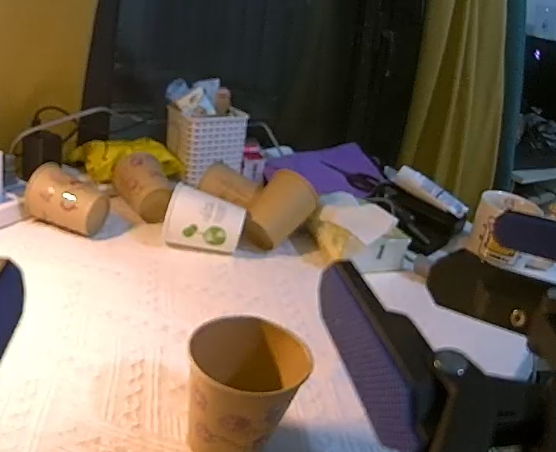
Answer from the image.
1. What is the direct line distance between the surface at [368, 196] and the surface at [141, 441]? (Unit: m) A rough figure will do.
0.51
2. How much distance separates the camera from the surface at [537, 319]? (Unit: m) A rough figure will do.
0.12
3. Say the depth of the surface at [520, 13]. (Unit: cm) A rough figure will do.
107
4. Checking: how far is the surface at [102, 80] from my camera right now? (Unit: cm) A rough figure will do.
63
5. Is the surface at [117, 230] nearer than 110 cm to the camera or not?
Yes
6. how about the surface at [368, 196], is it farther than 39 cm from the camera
Yes
